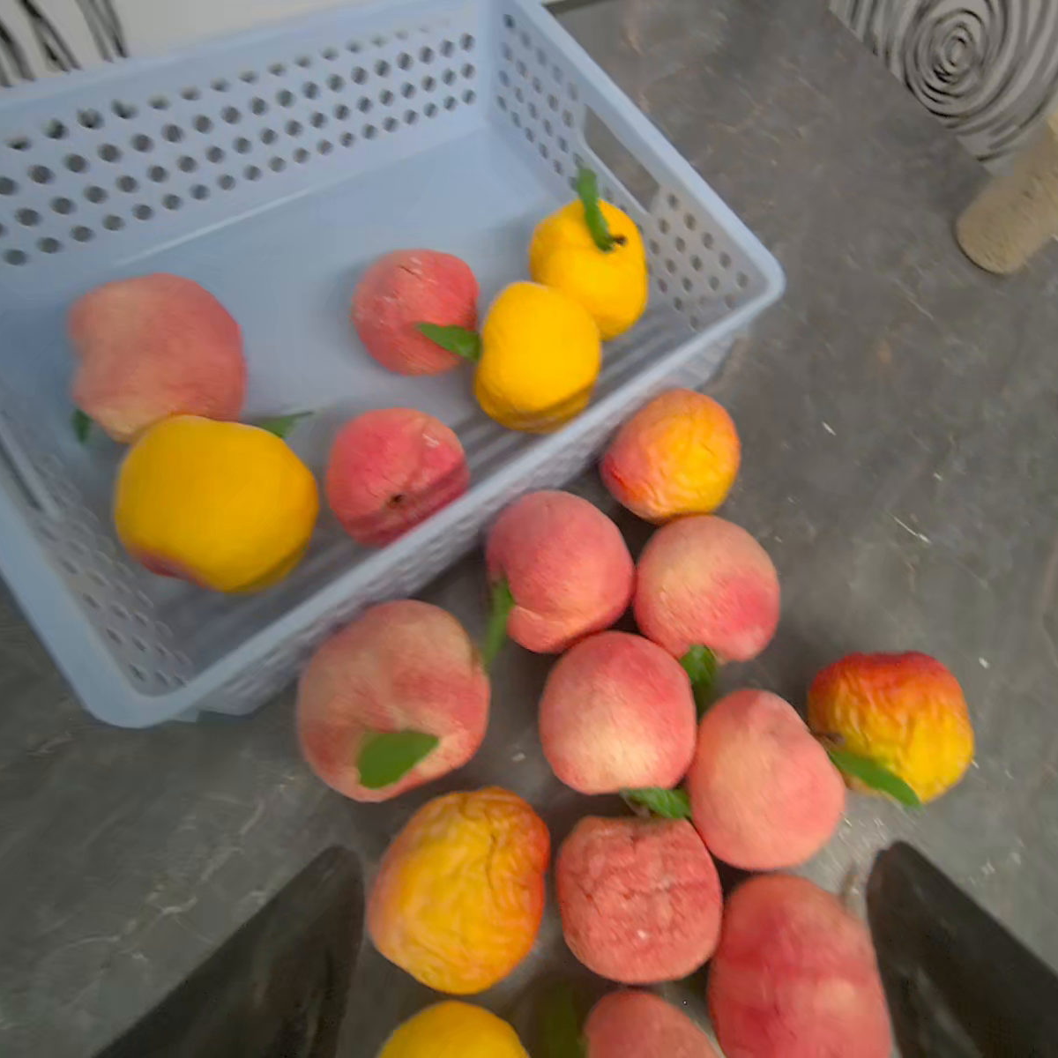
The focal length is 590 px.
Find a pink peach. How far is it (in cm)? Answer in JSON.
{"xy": [398, 475], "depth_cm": 26.0}
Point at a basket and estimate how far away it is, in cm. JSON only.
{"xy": [351, 134], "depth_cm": 35.6}
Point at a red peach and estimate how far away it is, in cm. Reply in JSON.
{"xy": [157, 339], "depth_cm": 24.8}
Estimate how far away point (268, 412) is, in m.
0.31
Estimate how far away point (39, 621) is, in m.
0.19
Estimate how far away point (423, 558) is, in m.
0.26
